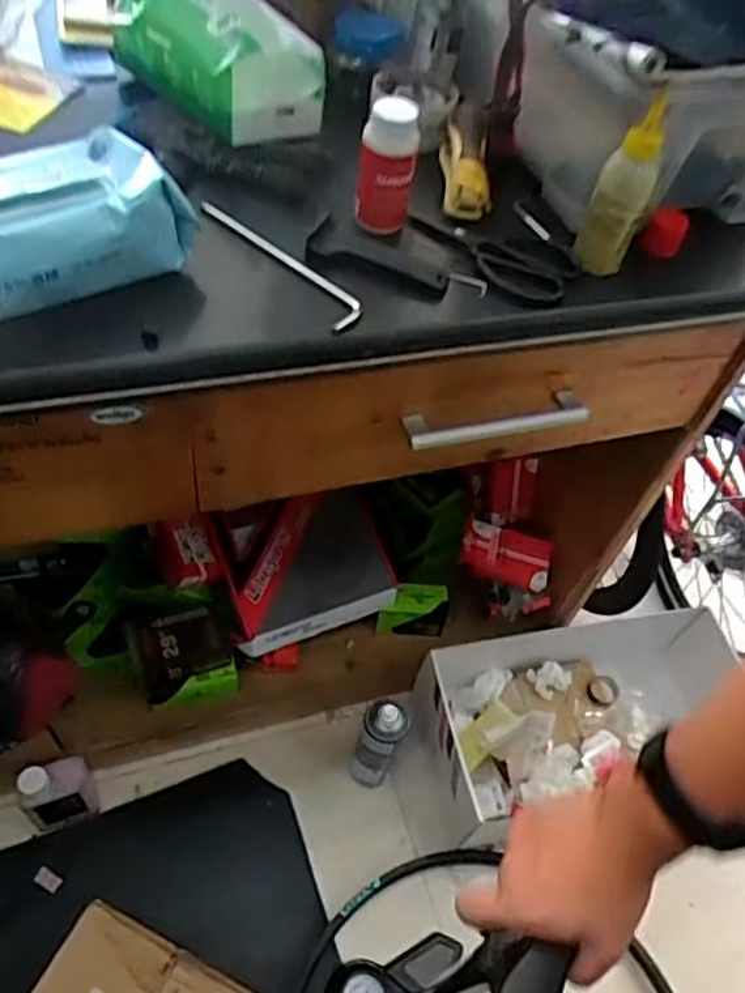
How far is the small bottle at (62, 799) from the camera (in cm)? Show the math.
Endpoints: (20, 805), (95, 778)
Actual span ≈ 11.3 cm
Span in pixels = √((95 - 20)² + (805 - 778)²) = 80 px
Focal length ≈ 760 px
Distance = focal length × actual span / span in pixels = 760 × 11.3 / 80 = 107.3 cm
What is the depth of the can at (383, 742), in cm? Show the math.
Endpoints: (397, 700), (357, 782)
Actual span ≈ 13.6 cm
Span in pixels = √((397 - 357)² + (782 - 700)²) = 91 px
Distance = focal length × actual span / span in pixels = 760 × 13.6 / 91 = 113.6 cm
